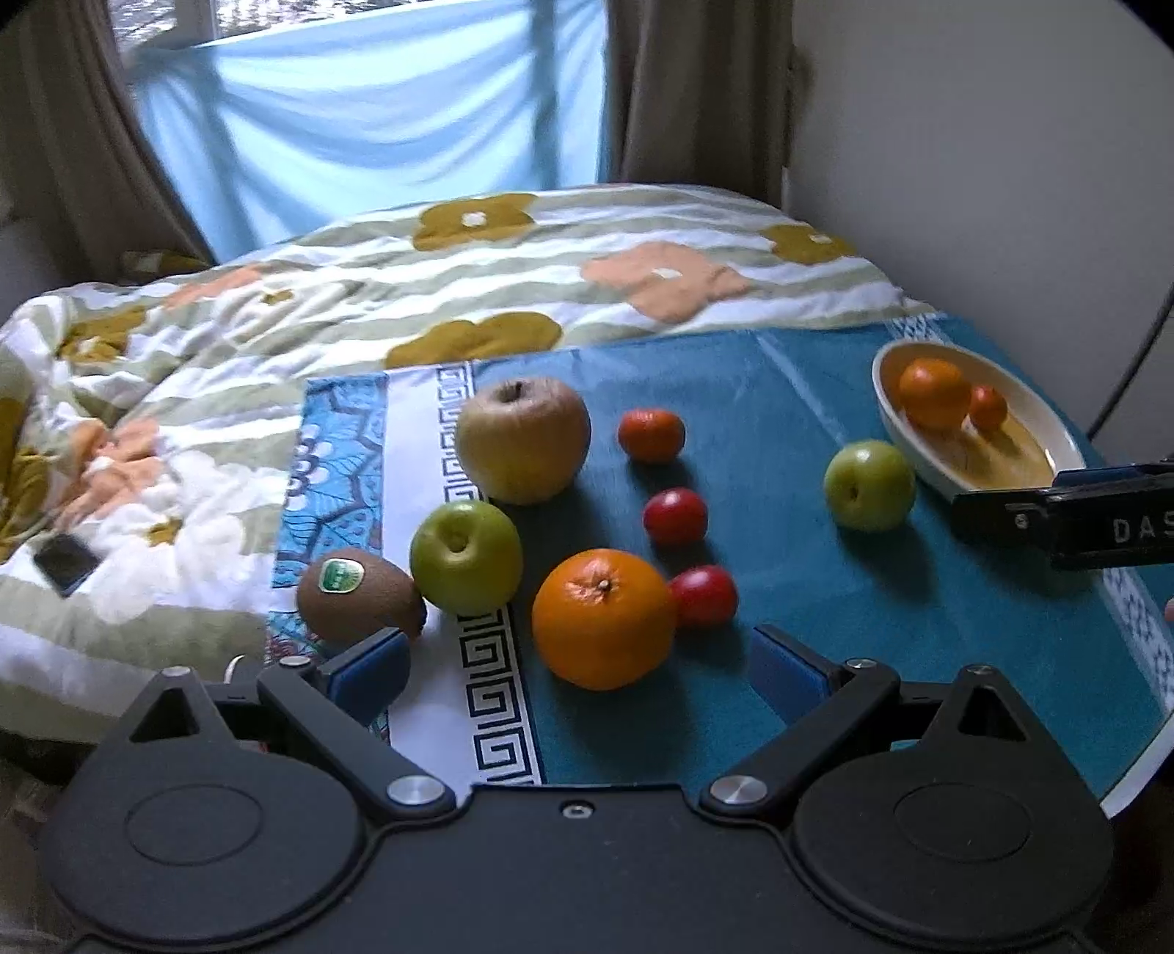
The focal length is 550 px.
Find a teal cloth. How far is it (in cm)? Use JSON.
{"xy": [770, 410], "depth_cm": 36.0}
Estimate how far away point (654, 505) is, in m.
0.278
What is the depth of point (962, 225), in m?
0.801
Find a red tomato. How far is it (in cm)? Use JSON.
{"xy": [703, 596], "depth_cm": 24.1}
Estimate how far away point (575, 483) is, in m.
0.316
